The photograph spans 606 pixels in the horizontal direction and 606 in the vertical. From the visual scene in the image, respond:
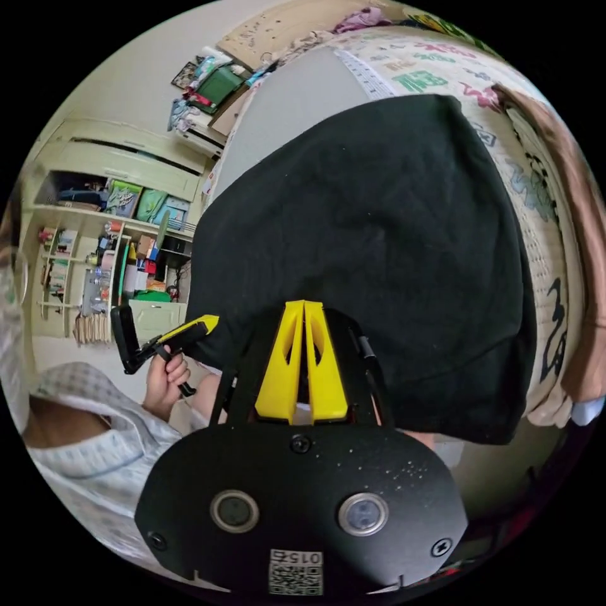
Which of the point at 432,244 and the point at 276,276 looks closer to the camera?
the point at 432,244

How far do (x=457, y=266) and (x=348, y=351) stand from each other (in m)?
0.115

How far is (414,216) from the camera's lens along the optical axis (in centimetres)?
12.4

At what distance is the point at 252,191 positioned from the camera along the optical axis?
24.9cm

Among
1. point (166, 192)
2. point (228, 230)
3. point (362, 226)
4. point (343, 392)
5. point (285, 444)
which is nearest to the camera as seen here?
point (285, 444)

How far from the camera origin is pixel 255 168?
9.99 inches

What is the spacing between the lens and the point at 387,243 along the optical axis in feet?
0.455

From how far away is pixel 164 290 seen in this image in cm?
182.7

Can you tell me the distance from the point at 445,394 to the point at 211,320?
0.332 metres

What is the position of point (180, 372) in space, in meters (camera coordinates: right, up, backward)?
(-0.213, -0.113, -0.254)

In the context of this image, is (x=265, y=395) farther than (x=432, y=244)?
No

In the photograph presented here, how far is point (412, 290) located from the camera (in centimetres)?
12.7

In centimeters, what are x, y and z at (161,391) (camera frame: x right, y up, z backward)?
(-24.4, -14.4, -22.7)

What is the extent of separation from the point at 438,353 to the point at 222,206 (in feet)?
1.366

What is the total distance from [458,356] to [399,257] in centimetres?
9.4

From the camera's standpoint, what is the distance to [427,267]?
0.394 feet

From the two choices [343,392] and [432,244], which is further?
[432,244]

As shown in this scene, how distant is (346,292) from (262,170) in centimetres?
25.4

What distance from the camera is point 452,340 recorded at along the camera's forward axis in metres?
0.107

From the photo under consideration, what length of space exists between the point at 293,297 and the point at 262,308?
0.165ft

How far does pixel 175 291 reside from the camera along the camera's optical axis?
2.154 meters

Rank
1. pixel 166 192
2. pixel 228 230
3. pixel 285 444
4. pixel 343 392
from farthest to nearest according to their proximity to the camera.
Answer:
1. pixel 166 192
2. pixel 228 230
3. pixel 343 392
4. pixel 285 444

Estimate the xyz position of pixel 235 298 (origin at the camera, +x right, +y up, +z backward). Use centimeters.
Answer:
(-10.2, 1.3, -25.6)
